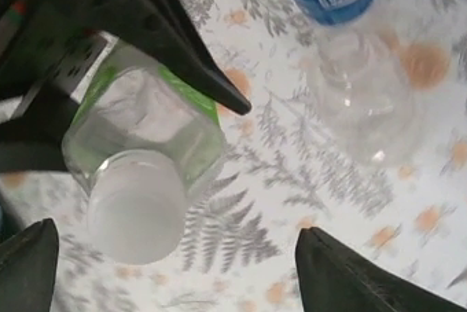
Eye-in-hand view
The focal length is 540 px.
Which direction must the whitish cap @ x=136, y=205 be moved, horizontally, to be centred in the photograph?
(A) left
(B) right
(B) right
Where is the whitish cap @ x=136, y=205 vertically in the frame compared to the green-labelled bottle @ x=147, y=131, up or down?
(A) down
(B) up
(A) down
Would the whitish cap @ x=136, y=205 be too wide for fingers opened to 80 millimetres?
(A) Yes
(B) No
(B) No
